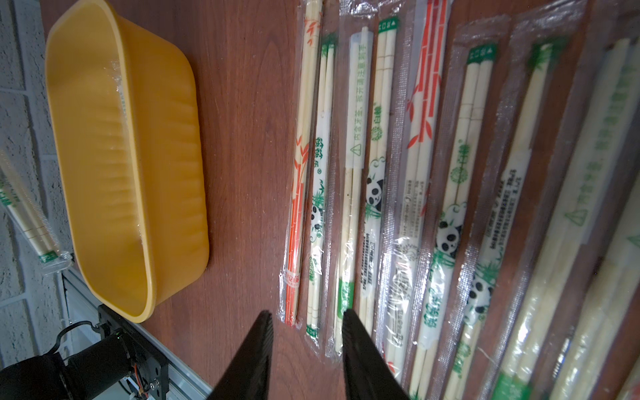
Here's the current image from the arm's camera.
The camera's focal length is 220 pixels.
how much sideways and how much vertical for the gripper to target the shallow yellow tray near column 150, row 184

Shift it 119 mm left and 24 mm up.

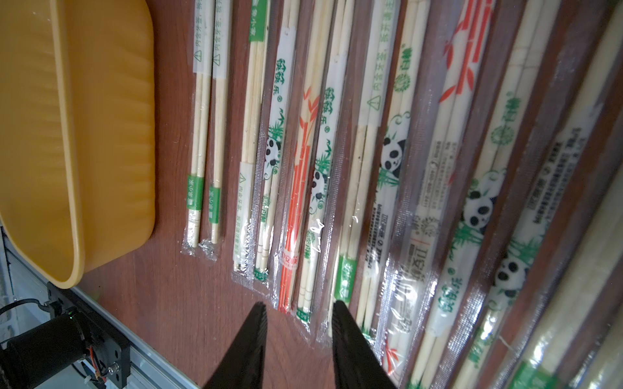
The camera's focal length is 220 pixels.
how much sideways and how much vertical for the gripper to target the shallow yellow tray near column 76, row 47

Shift it 129 mm left and 101 mm up.

